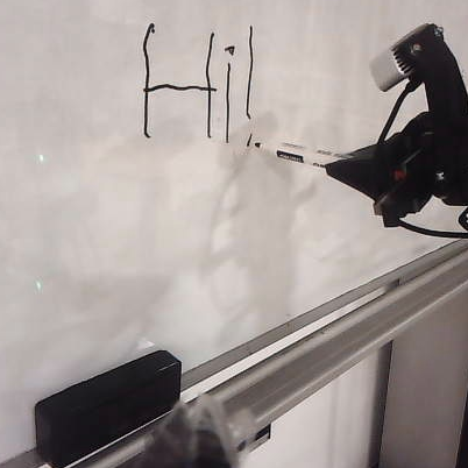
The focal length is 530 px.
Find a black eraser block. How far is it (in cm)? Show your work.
Pixel: (108, 405)
Endpoints: (92, 377), (123, 435)
Apparent span = sqrt((123 - 92)^2 + (435 - 377)^2) = 66 px
True span ≈ 5.6 cm
Depth = focal length * true span / apparent span = 530 * 5.6 / 66 = 45.0 cm
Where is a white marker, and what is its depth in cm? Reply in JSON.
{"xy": [310, 155], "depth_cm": 47.9}
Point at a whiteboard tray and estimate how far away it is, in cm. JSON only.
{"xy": [381, 320], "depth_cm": 72.4}
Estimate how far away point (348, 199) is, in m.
0.658
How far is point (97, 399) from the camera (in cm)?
42.0
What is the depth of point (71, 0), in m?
0.348
